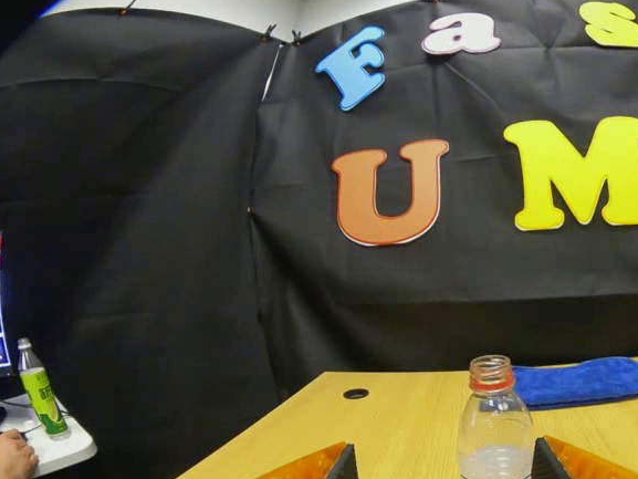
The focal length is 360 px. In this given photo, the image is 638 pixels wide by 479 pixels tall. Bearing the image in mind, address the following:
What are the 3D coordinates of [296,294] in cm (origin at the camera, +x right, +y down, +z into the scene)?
(-5.8, 15.1, 86.4)

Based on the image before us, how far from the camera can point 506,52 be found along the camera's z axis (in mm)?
685

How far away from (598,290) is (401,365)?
470 millimetres

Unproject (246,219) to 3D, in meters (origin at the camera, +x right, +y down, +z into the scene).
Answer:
(-0.190, -0.061, 0.889)

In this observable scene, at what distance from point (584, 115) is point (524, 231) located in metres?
0.348

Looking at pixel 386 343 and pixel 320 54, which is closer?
pixel 386 343

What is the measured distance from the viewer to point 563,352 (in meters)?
0.541

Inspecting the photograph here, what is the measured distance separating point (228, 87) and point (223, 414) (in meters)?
0.938

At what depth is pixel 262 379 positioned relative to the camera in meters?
0.797

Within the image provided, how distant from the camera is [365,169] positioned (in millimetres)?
825

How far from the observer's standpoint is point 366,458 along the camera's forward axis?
0.359 meters

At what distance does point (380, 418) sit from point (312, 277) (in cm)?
42.3

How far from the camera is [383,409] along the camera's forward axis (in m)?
0.509

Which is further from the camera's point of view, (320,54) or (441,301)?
(320,54)

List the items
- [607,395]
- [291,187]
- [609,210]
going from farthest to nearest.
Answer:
[291,187] > [609,210] > [607,395]

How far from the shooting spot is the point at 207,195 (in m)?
0.825

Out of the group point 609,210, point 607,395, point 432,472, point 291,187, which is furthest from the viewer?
point 291,187

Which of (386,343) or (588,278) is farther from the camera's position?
(386,343)

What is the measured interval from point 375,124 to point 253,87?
16.40 inches

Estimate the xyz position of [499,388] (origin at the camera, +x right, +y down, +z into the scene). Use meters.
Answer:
(0.097, 0.095, 0.160)

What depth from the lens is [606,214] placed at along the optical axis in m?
0.523

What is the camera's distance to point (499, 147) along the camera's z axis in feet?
2.180

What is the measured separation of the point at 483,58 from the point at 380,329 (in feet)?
2.630
